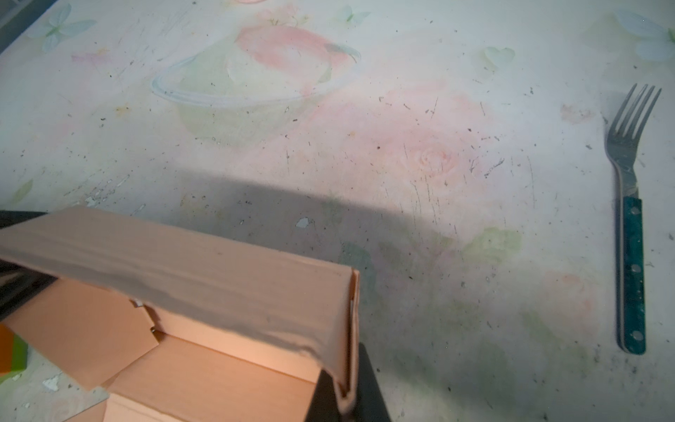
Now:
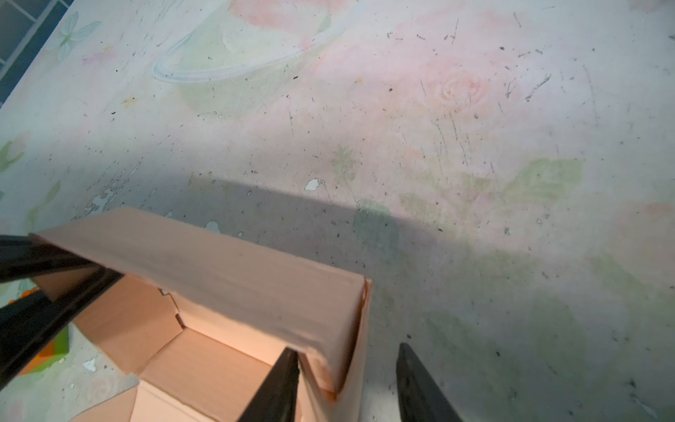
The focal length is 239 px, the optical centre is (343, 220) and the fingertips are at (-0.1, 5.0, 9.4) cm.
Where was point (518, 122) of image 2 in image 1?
[477, 194]
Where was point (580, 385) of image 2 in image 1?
[508, 418]
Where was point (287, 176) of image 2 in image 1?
[280, 211]
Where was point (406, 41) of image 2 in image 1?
[395, 107]
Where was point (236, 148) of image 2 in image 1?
[232, 177]
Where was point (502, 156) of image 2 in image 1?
[463, 220]
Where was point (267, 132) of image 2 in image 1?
[263, 166]
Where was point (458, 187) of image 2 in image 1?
[427, 242]
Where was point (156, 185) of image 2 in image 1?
[145, 201]
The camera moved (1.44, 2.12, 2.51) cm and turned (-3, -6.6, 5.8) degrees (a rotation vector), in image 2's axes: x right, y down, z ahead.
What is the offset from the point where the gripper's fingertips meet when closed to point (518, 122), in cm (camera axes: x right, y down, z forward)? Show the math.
Match in image 1: (477, 194)
Lens distortion: small, but non-square pixels can throw off triangulation
Depth ≈ 18.0 cm
Right of the camera ≈ 13.2 cm
Down from the camera ≈ -7.0 cm
From the fingertips = (right, down, depth) - fingertips = (13.2, -7.0, 18.0) - (-0.1, 5.0, 9.4) = (13.3, -12.0, 8.6) cm
Would the fingertips close on that exact spot? no
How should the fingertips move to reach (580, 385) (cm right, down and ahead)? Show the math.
Match in image 1: (508, 418)
Lens distortion: small, but non-square pixels can throw off triangulation
Depth ≈ 12.9 cm
Right of the camera ≈ 12.9 cm
Down from the camera ≈ 8.4 cm
From the fingertips = (right, down, depth) - fingertips = (12.9, 8.4, 12.9) - (-0.1, 5.0, 9.4) = (13.0, 3.4, 3.5) cm
Would the fingertips close on that exact spot? no
